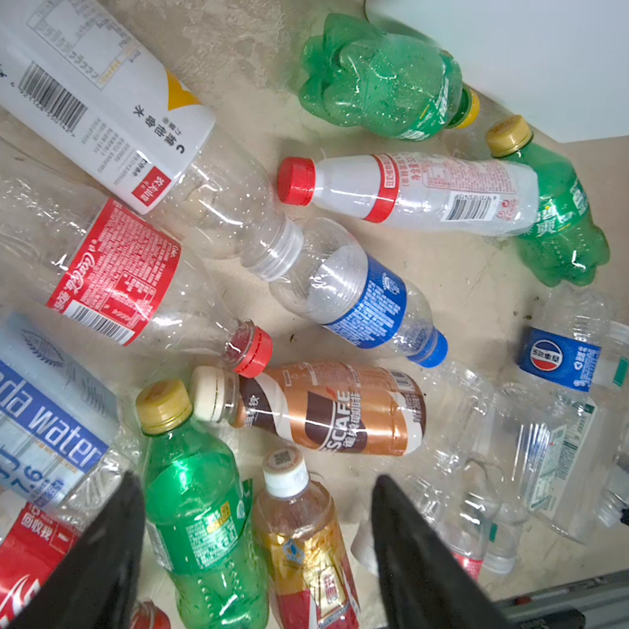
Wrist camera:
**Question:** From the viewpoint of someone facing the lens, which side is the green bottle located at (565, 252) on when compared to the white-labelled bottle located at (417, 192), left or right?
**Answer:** left

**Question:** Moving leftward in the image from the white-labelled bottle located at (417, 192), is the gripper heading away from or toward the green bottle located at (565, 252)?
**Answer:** away from

